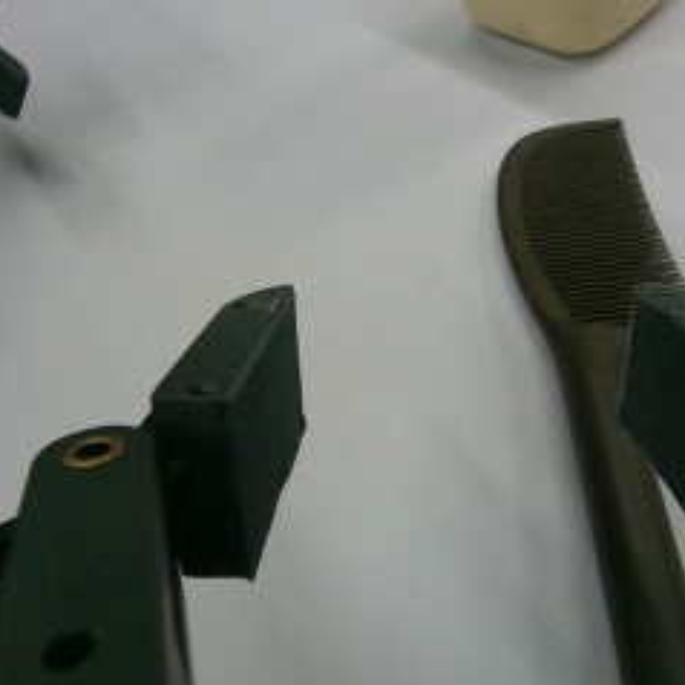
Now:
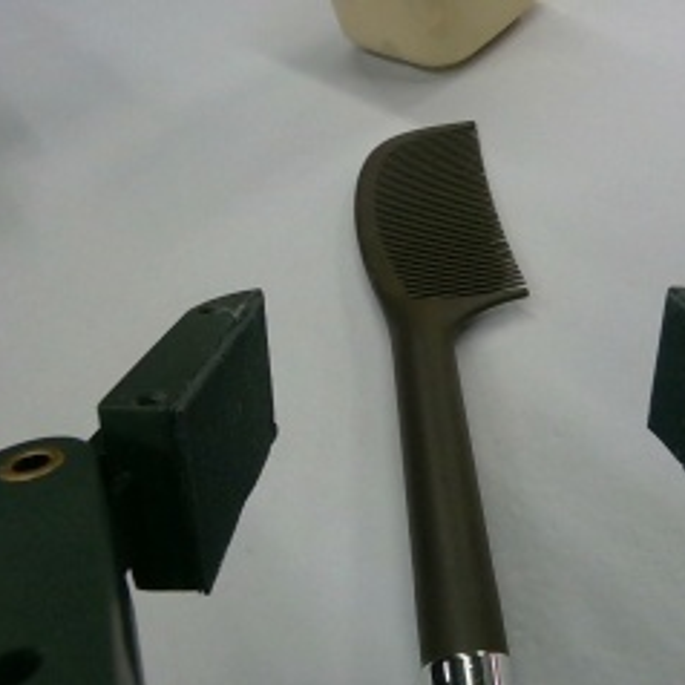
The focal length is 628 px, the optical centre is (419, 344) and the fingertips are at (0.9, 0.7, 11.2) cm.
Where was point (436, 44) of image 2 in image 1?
[573, 30]
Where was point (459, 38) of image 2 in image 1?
[599, 24]
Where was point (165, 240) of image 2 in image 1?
[286, 234]
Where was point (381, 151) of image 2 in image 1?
[520, 149]
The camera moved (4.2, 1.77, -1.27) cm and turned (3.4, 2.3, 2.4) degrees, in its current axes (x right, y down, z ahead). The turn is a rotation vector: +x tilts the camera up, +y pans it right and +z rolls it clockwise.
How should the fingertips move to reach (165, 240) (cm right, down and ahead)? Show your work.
Match in image 1: (286, 234)
Lens distortion: small
Corrected for the turn = (286, 234) rotated by (-3.4, -2.3, -2.4) degrees = (257, 277)
Disparity in x = 257 − 165 = 92 px
Pixels from centre = 257 − 419 = -162 px
Depth = (focal length × move right − pixels from centre × move ahead) ÷ disparity = (628 × 4.2 − (-162) × (-1.27)) ÷ 92 = (2637.6 − 205.74) ÷ 92 = 2431.86 ÷ 92 = 26.4 cm
Right of the camera = (x − centre x) × depth ÷ focal length = (165 − 419) × 26.4 ÷ 628 = -10.7 cm
Down from the camera = (y − centre y) × depth ÷ focal length = (240 − 344) × 26.4 ÷ 628 = -4.4 cm
From the fingertips = (right, down, depth) − fingertips = (-10.7, -4.4, 26.4) − (0.9, 0.7, 11.2) = (-11.6, -5.1, 15.2) cm
If I closed now, would that point be between the fingertips? no
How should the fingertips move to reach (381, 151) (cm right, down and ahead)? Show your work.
Match in image 1: (520, 149)
Lens distortion: small
Corrected for the turn = (520, 149) rotated by (-3.4, -2.3, -2.4) degrees = (486, 187)
Disparity in x = 486 − 381 = 105 px
Pixels from centre = 486 − 419 = 67 px
Depth = (focal length × move right − pixels from centre × move ahead) ÷ disparity = (628 × 4.2 − 67 × (-1.27)) ÷ 105 = (2637.6 − (-85.09)) ÷ 105 = 2722.69 ÷ 105 = 25.9 cm
Right of the camera = (x − centre x) × depth ÷ focal length = (381 − 419) × 25.9 ÷ 628 = -1.6 cm
Down from the camera = (y − centre y) × depth ÷ focal length = (151 − 344) × 25.9 ÷ 628 = -8.0 cm
From the fingertips = (right, down, depth) − fingertips = (-1.6, -8.0, 25.9) − (0.9, 0.7, 11.2) = (-2.5, -8.7, 14.7) cm
If I closed now, would that point be between the fingertips? no
